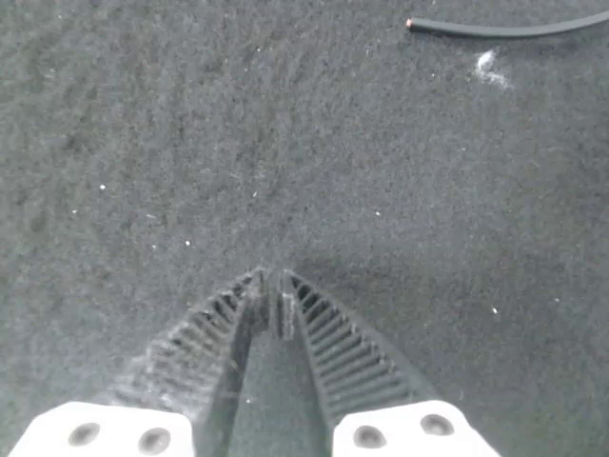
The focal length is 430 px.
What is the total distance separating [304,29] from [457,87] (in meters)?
0.053

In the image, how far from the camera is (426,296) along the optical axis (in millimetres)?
137

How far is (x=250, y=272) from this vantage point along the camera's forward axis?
0.423 ft

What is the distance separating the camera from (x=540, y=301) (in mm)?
136

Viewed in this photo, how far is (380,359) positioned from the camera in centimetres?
9.4

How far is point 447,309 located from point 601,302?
4.8cm

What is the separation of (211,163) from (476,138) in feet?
0.280

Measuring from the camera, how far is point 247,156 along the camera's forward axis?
0.459ft

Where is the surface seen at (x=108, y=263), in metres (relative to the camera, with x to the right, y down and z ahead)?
(-0.061, 0.013, 0.139)

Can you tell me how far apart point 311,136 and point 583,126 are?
8.7 cm

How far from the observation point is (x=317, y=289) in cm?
12.0

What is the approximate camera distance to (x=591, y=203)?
0.450 ft

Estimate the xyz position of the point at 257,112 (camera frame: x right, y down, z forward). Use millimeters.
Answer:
(-14, -35, 140)

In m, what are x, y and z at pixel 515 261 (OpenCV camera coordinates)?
(0.068, 0.013, 0.137)

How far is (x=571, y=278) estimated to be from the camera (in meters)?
0.137

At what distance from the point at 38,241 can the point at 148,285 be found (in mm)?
39

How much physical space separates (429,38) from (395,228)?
6.2 cm

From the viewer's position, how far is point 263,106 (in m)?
0.141
